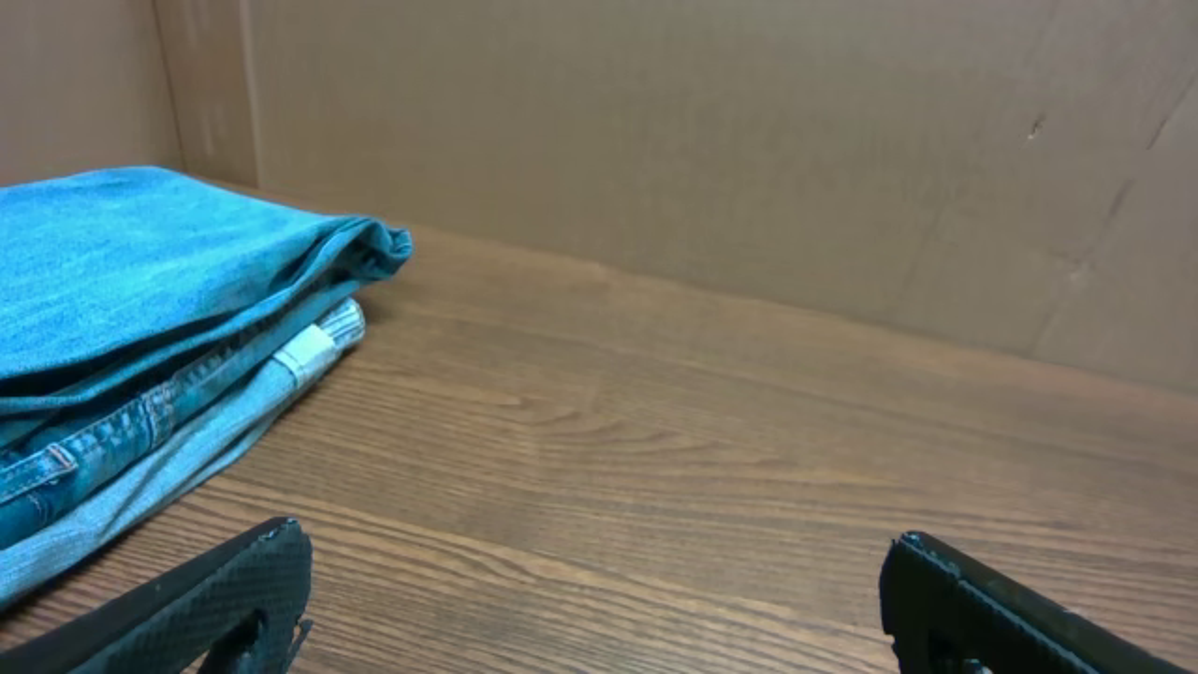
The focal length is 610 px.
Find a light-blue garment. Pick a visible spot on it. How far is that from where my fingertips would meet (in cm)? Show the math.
Where the fingertips would meet: at (596, 554), depth ~ 9.5 cm
Light-blue garment: at (214, 439), depth ~ 30.4 cm
Forward = object depth - fingertip depth = 30.4 - 9.5 = 20.9 cm
Right of the fingertips ~ -19.4 cm
Down from the fingertips ~ 1.7 cm
Distance = sqrt(forward**2 + right**2 + down**2) = sqrt(20.9**2 + (-19.4)**2 + 1.7**2) = 28.6 cm
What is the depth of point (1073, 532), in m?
0.39
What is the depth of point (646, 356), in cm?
48.7
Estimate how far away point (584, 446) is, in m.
0.38
